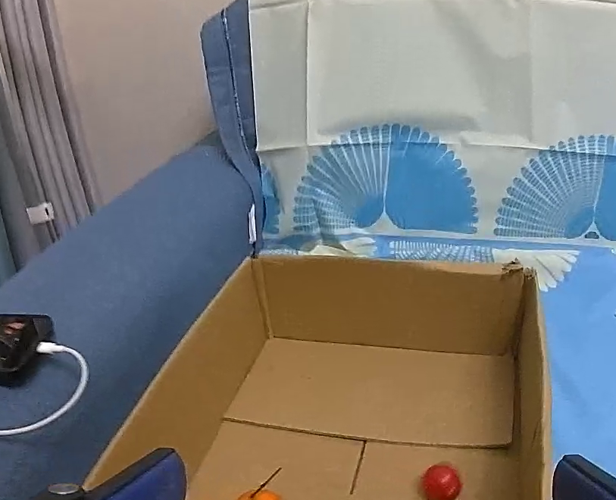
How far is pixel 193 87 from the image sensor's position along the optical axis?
1.063 metres

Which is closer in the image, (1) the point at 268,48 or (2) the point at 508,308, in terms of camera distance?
(2) the point at 508,308

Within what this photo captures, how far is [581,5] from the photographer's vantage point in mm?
670

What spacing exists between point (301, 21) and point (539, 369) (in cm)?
61.2

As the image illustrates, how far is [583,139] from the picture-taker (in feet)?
2.349

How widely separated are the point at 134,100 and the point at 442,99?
2.163 feet

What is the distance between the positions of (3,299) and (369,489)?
40.3 centimetres

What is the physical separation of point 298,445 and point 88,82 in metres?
0.963

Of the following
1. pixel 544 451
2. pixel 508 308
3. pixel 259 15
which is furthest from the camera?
pixel 259 15

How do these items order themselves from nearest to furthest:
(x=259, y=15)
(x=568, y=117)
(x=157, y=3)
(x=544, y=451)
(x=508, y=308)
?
(x=544, y=451) < (x=508, y=308) < (x=568, y=117) < (x=259, y=15) < (x=157, y=3)

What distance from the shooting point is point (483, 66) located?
2.402 feet

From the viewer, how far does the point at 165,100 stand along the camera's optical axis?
3.592 ft

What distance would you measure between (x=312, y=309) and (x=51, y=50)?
0.872 m

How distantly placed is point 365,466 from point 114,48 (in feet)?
3.216

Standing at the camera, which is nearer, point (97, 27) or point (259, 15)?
point (259, 15)

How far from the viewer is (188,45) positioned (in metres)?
1.028

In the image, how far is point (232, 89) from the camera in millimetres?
849

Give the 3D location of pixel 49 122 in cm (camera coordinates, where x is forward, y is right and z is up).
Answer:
(106.5, -53.3, 27.3)

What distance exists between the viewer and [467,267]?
20.65 inches

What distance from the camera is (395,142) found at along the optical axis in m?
0.790

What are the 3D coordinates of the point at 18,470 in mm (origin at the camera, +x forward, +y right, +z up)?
(368, -226, -158)

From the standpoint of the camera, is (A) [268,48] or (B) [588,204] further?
(A) [268,48]

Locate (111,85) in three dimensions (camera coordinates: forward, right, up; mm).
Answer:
(1115, -418, 354)
